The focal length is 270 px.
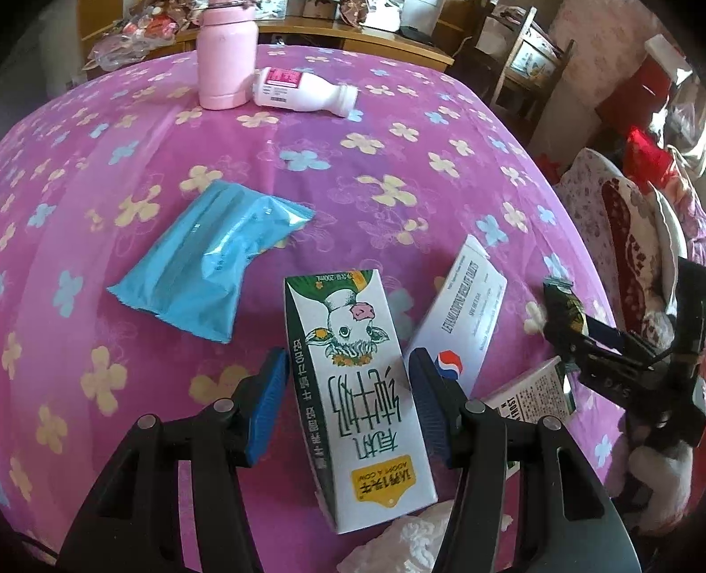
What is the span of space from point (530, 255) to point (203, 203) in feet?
0.948

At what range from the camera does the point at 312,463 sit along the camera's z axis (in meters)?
0.091

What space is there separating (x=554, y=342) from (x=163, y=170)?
1.205 ft

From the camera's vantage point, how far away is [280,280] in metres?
0.163

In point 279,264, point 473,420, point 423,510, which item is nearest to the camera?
point 473,420

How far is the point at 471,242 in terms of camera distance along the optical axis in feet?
0.619

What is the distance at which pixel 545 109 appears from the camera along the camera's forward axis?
96.9 centimetres

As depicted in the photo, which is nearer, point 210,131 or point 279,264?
point 279,264

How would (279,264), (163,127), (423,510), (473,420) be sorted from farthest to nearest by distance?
(163,127), (279,264), (423,510), (473,420)

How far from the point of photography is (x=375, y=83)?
35.6 centimetres

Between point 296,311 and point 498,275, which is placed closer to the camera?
point 296,311

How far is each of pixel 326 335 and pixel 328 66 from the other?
47.9 centimetres

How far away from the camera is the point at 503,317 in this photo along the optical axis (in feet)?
0.622

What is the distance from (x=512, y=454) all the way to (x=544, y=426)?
0.043 ft

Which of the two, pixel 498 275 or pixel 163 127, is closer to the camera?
pixel 498 275

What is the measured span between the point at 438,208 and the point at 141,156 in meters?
0.292

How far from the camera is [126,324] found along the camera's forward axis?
0.408ft

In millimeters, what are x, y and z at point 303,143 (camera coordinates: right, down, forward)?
(-47, -137, 233)

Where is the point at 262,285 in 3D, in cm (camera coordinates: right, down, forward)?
(-5.4, -0.1, 15.9)

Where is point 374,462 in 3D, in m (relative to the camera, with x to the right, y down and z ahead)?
(0.009, 0.069, 0.091)

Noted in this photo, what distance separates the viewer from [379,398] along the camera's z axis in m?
0.103

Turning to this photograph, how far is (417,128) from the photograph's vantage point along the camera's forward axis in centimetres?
29.9

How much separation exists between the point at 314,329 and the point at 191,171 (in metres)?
0.186
